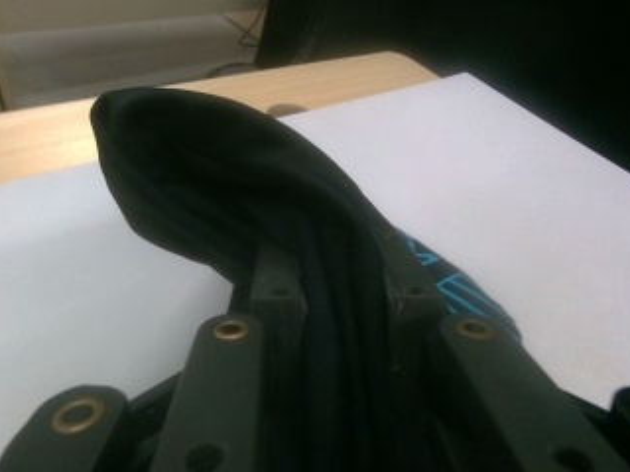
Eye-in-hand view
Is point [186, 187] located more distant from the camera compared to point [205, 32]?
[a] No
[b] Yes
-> a
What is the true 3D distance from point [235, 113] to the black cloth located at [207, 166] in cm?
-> 1.4 centimeters
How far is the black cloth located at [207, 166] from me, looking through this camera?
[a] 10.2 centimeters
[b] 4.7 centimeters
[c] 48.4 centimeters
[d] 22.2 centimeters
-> a
